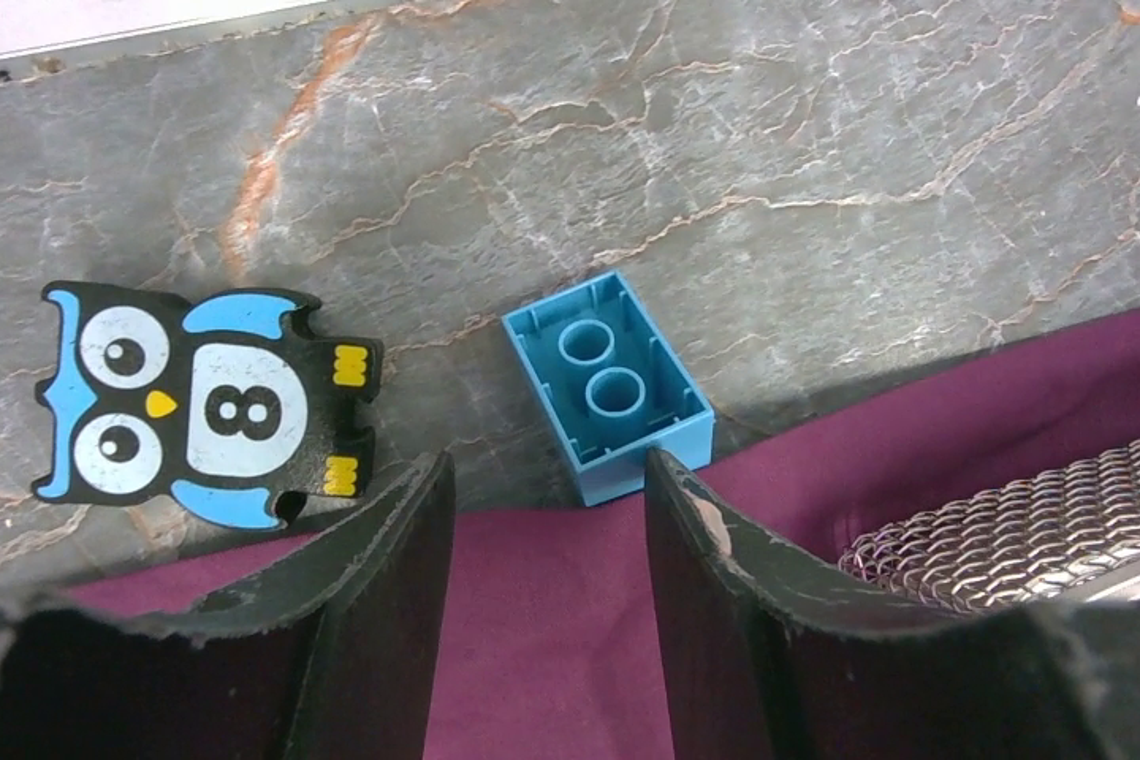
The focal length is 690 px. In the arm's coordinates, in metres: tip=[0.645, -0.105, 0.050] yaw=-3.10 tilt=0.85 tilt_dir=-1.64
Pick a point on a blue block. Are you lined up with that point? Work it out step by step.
Blue block: pixel (607, 385)
Spot straight below the gripper: (533, 450)
Offset right in the image ≈ 0.014 m
Offset up in the image ≈ 0.018 m
Image right, in the arm's axes = (cos(yaw), sin(yaw)) = (cos(-3.10), sin(-3.10)) = (-0.999, -0.042)
Image up, in the arm's axes = (-sin(yaw), cos(yaw)) = (0.042, -0.999)
Move = offset right · image right + offset up · image up = 0.014 · (-0.999, -0.042) + 0.018 · (0.042, -0.999) = (-0.013, -0.019) m
Target = tip + move = (0.645, -0.105) + (-0.013, -0.019) = (0.632, -0.124) m
Length of the move = √((-0.013)² + (-0.019)²) = 0.023 m
Lined up (within 0.02 m)? 0.023 ≥ 0.02, so no
